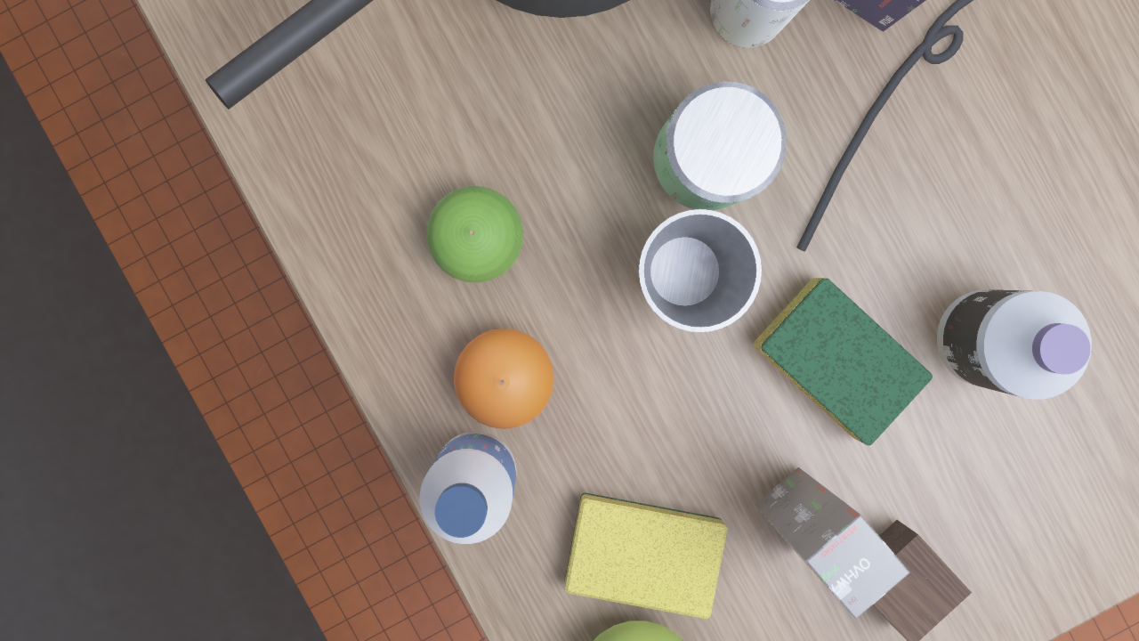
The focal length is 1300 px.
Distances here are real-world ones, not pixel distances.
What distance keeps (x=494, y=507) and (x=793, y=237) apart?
292mm

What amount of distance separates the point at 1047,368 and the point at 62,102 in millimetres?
1285

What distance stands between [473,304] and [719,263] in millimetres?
173

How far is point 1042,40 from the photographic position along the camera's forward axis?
0.906 metres

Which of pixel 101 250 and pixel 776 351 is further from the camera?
pixel 101 250

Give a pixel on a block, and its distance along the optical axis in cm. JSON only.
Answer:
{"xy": [919, 588], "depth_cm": 86.4}

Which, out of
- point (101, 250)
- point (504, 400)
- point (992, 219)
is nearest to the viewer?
point (504, 400)

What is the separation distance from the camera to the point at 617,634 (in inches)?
34.02

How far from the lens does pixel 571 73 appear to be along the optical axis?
2.958 ft

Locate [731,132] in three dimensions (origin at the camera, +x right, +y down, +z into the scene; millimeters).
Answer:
(99, -115, 795)

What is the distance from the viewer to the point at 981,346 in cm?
81.9

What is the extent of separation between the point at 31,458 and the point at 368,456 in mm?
565

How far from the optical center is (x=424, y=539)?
164.8 centimetres

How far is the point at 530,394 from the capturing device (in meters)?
0.852

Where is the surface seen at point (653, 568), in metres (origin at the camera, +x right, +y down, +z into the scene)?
(0.057, 0.169, 0.886)

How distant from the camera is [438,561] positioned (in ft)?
5.410

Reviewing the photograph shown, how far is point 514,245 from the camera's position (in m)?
0.859

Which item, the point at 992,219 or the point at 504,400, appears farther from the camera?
the point at 992,219
